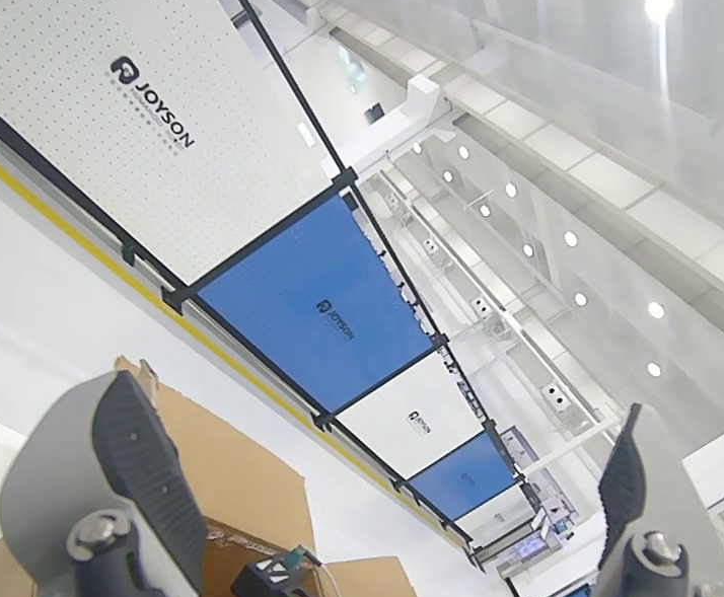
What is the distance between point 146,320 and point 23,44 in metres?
1.12

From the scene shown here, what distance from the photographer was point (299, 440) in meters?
2.98

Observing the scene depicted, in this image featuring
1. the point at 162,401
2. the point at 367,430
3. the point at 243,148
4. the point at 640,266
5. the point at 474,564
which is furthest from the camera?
the point at 640,266

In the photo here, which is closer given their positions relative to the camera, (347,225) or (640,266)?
(347,225)

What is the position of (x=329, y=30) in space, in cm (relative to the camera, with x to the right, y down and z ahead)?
(-59.7, -484.1, 967.0)

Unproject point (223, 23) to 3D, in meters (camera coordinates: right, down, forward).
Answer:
(-0.527, -1.039, 2.033)

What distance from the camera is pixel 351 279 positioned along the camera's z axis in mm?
2900

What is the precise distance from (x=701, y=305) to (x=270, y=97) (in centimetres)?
581.7

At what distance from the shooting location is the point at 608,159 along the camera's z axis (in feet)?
22.11

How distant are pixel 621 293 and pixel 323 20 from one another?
7.20 m

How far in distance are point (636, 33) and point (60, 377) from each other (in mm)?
6467

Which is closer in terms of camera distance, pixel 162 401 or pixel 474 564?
pixel 162 401

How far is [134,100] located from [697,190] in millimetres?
6195

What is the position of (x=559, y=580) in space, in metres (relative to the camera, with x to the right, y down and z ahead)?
(2.467, 3.495, 5.414)

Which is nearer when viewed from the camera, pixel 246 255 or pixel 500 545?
pixel 246 255

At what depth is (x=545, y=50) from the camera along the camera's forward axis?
267.13 inches

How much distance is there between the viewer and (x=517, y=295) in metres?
8.26

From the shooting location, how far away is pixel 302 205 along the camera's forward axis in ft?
8.39

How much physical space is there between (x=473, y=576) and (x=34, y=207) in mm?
4937

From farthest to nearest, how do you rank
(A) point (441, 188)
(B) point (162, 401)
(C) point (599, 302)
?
(A) point (441, 188)
(C) point (599, 302)
(B) point (162, 401)

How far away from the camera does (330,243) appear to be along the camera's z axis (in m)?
2.72

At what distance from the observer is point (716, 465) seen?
4.86 m

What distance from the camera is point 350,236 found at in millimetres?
2739
